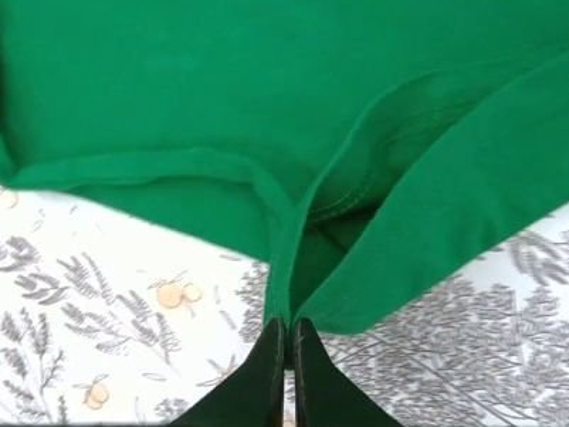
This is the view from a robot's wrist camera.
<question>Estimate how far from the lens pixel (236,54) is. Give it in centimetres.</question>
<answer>23.0</answer>
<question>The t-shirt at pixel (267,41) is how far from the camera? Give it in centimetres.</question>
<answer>22.6</answer>
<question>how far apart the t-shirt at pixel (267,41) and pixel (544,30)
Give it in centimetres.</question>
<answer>10.3</answer>
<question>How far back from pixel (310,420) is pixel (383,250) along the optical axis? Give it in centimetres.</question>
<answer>11.7</answer>
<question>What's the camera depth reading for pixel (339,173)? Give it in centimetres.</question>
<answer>20.7</answer>
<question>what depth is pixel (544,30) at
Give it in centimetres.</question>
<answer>20.4</answer>
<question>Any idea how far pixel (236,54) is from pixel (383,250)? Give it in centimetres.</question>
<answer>9.9</answer>
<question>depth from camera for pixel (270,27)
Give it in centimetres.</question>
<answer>22.6</answer>
